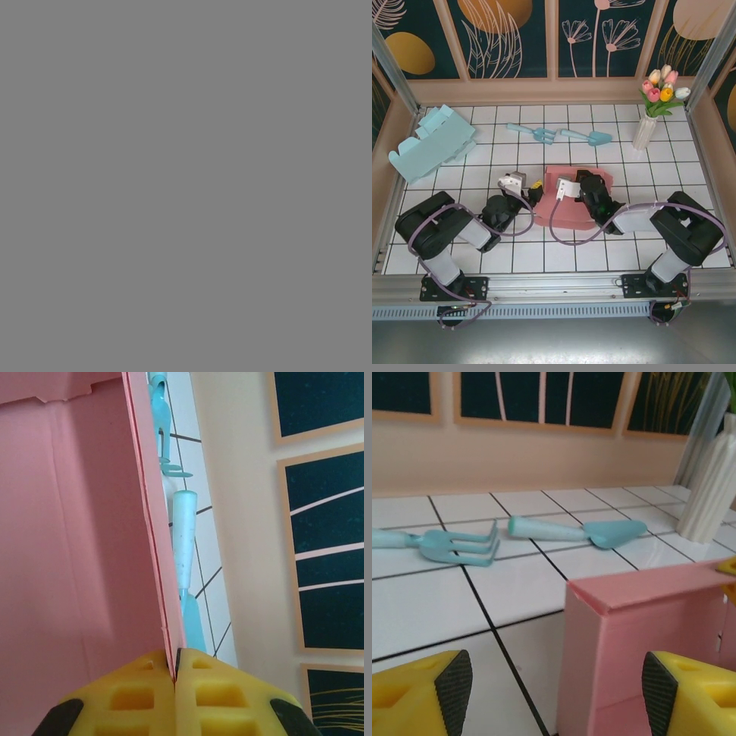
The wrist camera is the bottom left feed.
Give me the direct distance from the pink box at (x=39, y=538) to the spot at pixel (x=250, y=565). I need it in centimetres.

about 44.4 centimetres

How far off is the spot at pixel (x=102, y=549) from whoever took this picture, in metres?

about 0.107 metres

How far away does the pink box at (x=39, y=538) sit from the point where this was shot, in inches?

about 4.2 inches

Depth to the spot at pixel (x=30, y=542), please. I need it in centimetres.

about 10.7 centimetres

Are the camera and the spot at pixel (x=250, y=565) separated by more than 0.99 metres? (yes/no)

no

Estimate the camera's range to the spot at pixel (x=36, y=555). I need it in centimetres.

about 10.7 centimetres

